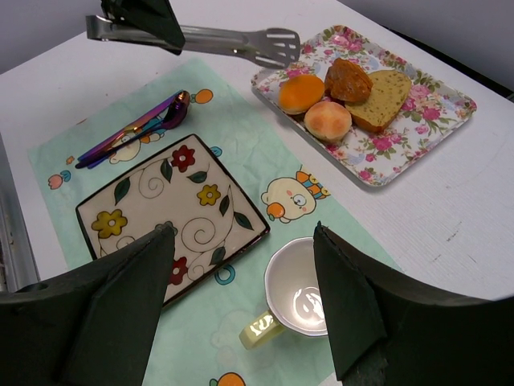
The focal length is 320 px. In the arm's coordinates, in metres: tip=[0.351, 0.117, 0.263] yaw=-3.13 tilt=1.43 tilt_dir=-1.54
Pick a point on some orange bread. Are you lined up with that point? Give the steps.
Orange bread: pixel (303, 90)
Going straight down, the gripper lands at: (269, 300)
Gap right in the picture ≈ 0.049 m
Gap up in the picture ≈ 0.313 m
Picture right, in the arm's axes = (cos(yaw), sin(yaw)) = (cos(-3.13), sin(-3.13)) = (-1.000, -0.012)
Picture up, in the arm's axes = (-sin(yaw), cos(yaw)) = (0.012, -1.000)
Move = gap right × picture right + gap up × picture up = 0.049 × (-1.000, -0.012) + 0.313 × (0.012, -1.000) = (-0.045, -0.314) m
New position = tip + move = (0.351, 0.117) + (-0.045, -0.314) = (0.306, -0.197) m
Length of the move = √((-0.045)² + (-0.314)²) = 0.317 m
Lined up (within 0.02 m)? 0.317 ≥ 0.02, so no
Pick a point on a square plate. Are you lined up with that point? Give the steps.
Square plate: pixel (181, 186)
Going straight down, the gripper lands at: (269, 300)
Gap right in the picture ≈ -0.137 m
Gap up in the picture ≈ 0.187 m
Picture right, in the arm's axes = (cos(yaw), sin(yaw)) = (cos(-3.13), sin(-3.13)) = (-1.000, -0.012)
Picture up, in the arm's axes = (-sin(yaw), cos(yaw)) = (0.012, -1.000)
Move = gap right × picture right + gap up × picture up = -0.137 × (-1.000, -0.012) + 0.187 × (0.012, -1.000) = (0.139, -0.185) m
New position = tip + move = (0.351, 0.117) + (0.139, -0.185) = (0.490, -0.068) m
Length of the move = √(0.139² + (-0.185)²) = 0.231 m
Lined up (within 0.02 m)? 0.231 ≥ 0.02, so no
